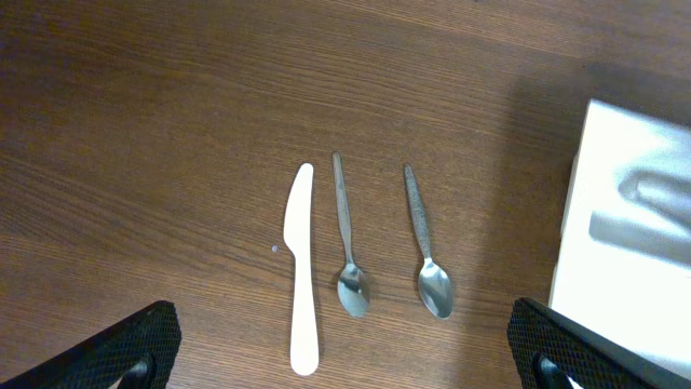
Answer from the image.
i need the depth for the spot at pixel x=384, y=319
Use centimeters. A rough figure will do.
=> 29 centimeters
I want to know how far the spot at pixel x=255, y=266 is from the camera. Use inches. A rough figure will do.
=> 12 inches
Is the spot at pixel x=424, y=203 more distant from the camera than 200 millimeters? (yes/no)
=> yes
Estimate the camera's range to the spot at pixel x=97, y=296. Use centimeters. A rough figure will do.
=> 29 centimeters
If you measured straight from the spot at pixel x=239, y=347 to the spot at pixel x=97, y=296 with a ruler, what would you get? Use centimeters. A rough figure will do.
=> 12 centimeters
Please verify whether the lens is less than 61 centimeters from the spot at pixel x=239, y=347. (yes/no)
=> yes
